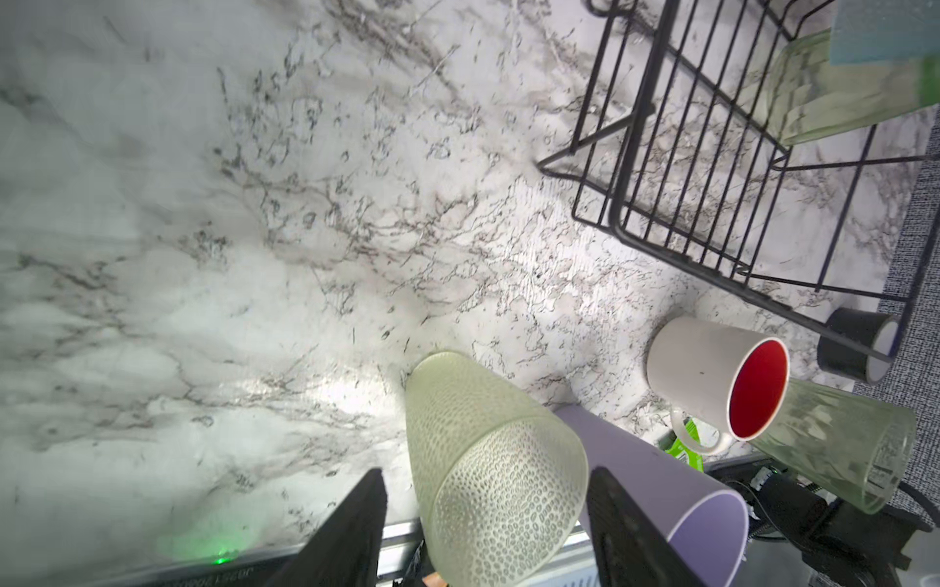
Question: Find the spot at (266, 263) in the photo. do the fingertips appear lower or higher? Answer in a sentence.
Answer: The fingertips are lower in the photo.

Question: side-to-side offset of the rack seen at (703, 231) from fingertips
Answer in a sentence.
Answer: The lateral offset of the rack from the gripper fingertips is 22.3 cm right.

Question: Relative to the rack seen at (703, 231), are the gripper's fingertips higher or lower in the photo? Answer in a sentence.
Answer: The gripper's fingertips are lower in the photo.

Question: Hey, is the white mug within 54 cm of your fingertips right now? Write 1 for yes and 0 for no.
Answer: 1

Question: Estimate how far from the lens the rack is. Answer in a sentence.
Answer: The rack has a depth from the camera of 32.9 cm.

